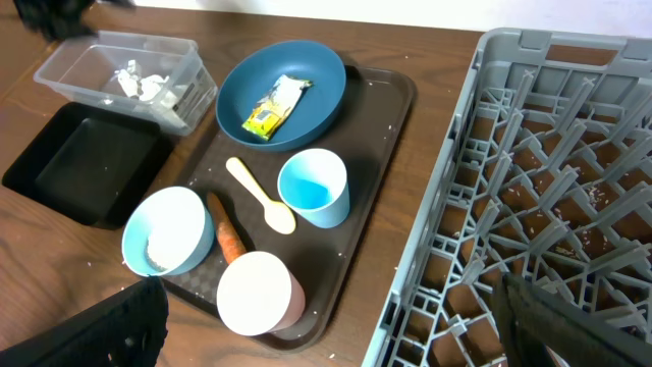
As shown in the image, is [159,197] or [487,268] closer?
[487,268]

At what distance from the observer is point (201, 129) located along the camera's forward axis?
55.4 centimetres

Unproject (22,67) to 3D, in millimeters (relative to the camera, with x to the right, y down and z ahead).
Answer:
(-735, -280, 803)

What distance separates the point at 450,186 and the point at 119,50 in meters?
0.64

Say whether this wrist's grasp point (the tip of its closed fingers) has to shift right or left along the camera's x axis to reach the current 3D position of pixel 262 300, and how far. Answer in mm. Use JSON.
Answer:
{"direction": "left", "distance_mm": 56}

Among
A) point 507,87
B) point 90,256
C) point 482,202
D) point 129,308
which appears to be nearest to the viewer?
point 129,308

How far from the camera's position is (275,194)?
1.504 feet

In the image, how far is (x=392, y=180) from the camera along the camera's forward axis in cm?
42.7

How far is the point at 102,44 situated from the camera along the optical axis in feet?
2.09

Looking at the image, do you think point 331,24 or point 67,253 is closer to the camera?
point 67,253

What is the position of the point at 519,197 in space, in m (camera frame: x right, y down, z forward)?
(0.222, 0.017, 0.372)

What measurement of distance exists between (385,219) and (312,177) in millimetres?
103

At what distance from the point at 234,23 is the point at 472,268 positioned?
24.88 inches

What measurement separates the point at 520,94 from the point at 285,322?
0.38m

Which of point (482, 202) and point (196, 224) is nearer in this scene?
point (482, 202)

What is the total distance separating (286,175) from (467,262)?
217mm

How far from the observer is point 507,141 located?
0.38 metres

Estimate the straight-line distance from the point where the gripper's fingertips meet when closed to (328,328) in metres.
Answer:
0.30

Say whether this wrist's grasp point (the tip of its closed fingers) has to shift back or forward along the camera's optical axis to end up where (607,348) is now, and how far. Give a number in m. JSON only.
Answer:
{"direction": "back", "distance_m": 0.037}

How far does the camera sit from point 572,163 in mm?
372

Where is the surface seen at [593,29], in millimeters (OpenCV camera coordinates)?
(364, -206, 440)

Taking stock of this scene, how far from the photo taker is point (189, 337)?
397mm

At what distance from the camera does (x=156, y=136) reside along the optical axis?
0.56 m

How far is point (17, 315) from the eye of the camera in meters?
0.47

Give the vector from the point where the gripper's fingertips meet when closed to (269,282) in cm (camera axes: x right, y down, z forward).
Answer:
(-5.1, 6.1, 22.1)

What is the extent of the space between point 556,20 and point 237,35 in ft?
1.76

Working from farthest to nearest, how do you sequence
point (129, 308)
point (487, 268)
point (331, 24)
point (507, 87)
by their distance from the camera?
1. point (331, 24)
2. point (507, 87)
3. point (487, 268)
4. point (129, 308)
